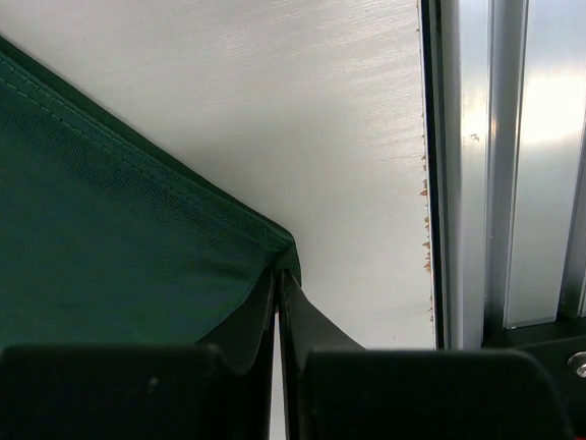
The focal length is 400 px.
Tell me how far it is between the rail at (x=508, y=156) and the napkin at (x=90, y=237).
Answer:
~0.142 metres.
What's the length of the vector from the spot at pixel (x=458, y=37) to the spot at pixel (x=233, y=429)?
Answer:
~0.115 metres.
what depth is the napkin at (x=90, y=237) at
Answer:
~0.135 metres.
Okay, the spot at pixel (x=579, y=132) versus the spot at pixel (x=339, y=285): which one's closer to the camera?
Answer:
The spot at pixel (x=579, y=132).
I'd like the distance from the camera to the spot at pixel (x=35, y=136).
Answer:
~0.118 metres.
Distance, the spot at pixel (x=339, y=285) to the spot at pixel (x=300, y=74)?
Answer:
~0.080 metres.
